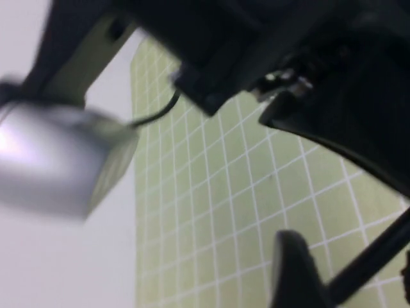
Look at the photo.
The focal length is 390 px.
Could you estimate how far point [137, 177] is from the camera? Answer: 73.6 cm
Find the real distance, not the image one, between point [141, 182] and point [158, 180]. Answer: 6.3 cm
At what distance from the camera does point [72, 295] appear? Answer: 54.9 cm
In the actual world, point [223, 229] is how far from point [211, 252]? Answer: 3.5 cm
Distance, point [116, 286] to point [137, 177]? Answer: 21.3 cm
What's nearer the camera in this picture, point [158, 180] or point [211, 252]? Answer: Point [211, 252]
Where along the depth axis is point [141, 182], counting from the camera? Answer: 72.1 cm
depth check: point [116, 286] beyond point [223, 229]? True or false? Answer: True
